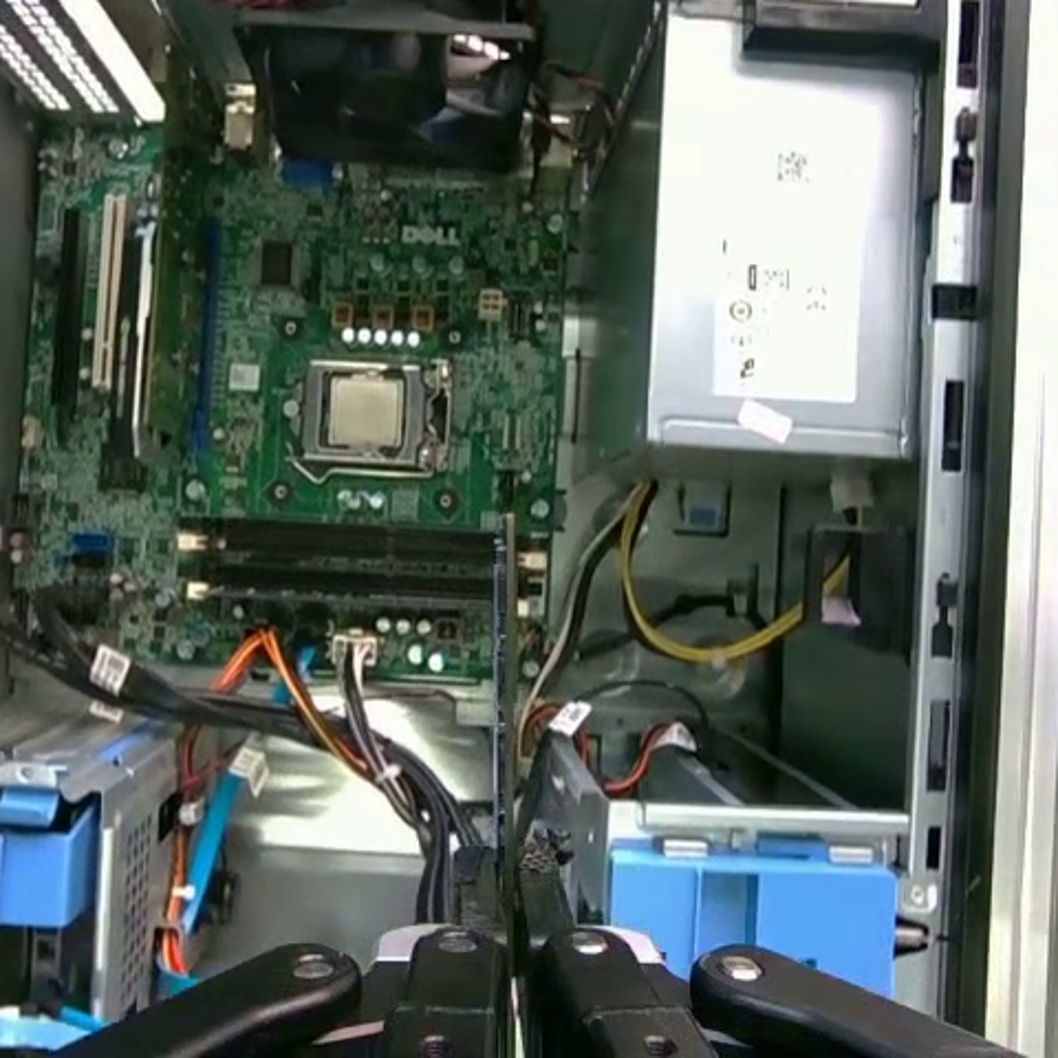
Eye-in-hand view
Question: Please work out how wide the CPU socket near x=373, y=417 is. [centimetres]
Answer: ~6.7 cm

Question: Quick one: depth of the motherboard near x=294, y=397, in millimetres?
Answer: ~397 mm

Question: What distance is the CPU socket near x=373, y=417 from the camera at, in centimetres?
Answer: ~39.4 cm

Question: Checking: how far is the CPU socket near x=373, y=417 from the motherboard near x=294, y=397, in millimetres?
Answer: ~38 mm

